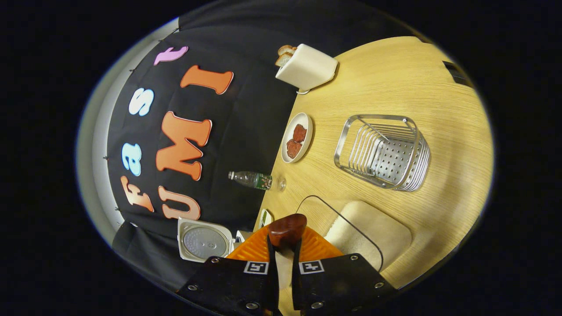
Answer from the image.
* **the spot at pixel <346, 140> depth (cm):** 27.2
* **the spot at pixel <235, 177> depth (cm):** 46.3
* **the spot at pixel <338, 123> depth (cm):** 30.3
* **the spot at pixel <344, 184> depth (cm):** 25.1
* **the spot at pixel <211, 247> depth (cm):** 40.5
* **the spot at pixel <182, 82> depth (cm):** 47.5
